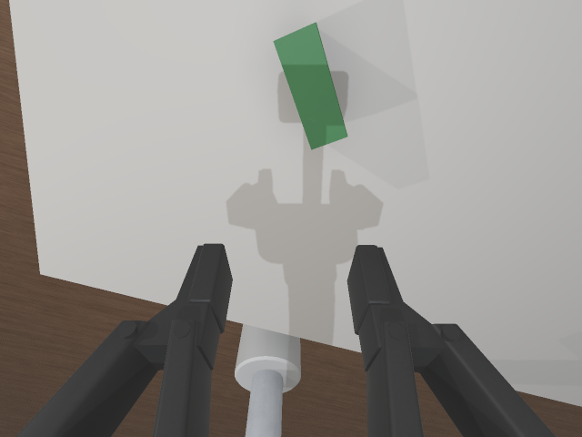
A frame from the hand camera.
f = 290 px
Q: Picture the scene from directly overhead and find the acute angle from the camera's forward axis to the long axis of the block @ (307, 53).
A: 22 deg
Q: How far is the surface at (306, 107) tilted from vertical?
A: 90 deg
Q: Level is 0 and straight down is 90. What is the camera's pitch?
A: 58 deg
